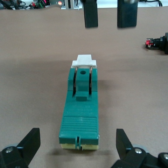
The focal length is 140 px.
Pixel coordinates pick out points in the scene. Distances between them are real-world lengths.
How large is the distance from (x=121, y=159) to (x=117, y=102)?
102 millimetres

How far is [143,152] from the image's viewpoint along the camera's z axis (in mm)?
102

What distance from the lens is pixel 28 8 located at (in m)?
0.679

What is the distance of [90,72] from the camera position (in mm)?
201

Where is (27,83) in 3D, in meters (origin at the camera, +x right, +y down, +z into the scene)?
(-0.105, -0.002, 0.253)

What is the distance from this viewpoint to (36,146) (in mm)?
143

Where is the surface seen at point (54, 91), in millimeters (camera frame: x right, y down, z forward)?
(-52, 12, 237)

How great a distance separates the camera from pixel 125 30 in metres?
0.428

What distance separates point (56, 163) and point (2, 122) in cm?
10.1

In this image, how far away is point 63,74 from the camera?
271 mm

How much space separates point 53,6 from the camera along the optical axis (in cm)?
66.2

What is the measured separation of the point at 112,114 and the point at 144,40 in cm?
27.4

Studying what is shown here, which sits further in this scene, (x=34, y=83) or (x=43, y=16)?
(x=43, y=16)

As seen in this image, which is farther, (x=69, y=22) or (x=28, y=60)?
(x=69, y=22)

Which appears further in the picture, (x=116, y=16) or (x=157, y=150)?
(x=116, y=16)

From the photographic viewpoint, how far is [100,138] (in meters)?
0.170

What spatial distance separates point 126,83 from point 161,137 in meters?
0.106

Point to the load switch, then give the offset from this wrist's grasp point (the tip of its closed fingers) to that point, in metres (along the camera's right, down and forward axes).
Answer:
(80,116), offset (0.003, -0.026, -0.003)
